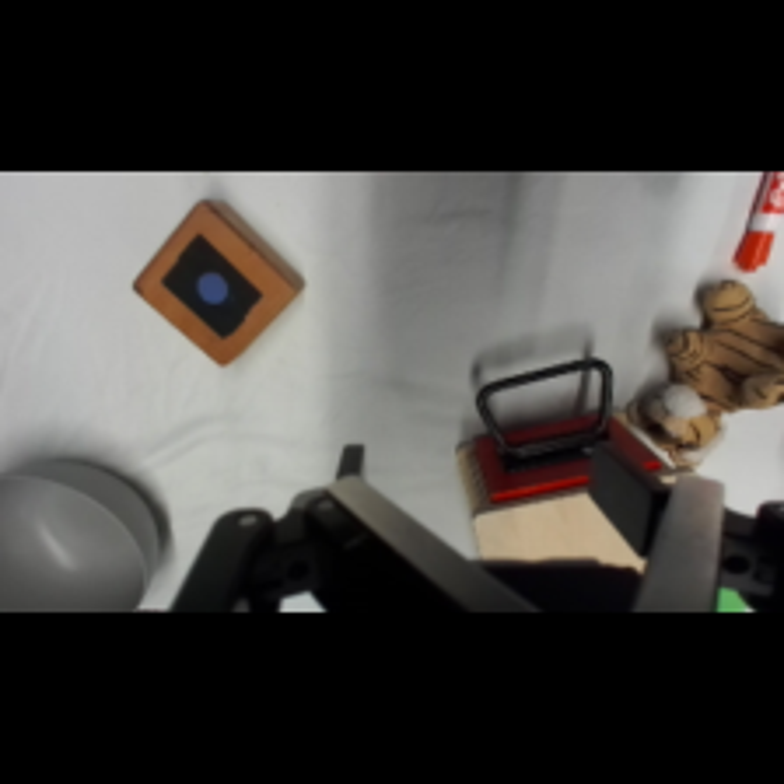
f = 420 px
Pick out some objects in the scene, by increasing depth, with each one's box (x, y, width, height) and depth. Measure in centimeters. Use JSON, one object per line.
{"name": "wooden block", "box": [476, 494, 168, 76], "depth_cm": 30.3}
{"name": "wooden block", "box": [133, 203, 171, 161], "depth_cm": 31.5}
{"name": "brown striped plush toy", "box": [630, 280, 154, 186], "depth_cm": 32.7}
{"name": "gray bowl", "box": [0, 462, 158, 150], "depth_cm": 43.8}

